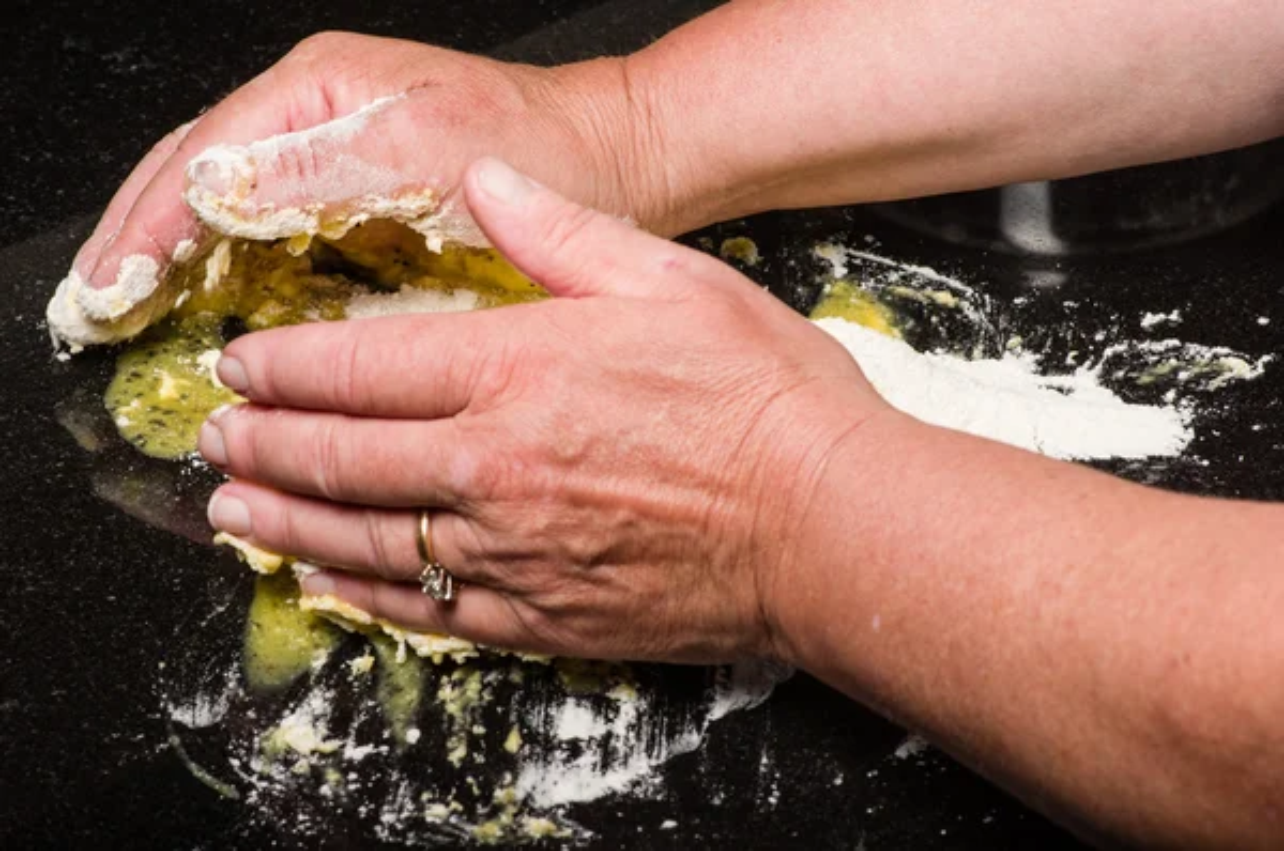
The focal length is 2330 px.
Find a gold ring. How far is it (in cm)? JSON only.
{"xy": [431, 565], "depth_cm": 54.7}
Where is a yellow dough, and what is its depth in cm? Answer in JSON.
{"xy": [264, 302], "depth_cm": 63.8}
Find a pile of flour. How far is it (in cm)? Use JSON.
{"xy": [1013, 400], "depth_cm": 61.5}
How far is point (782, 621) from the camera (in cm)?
53.1
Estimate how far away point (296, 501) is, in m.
0.558
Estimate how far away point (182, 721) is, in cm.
54.9
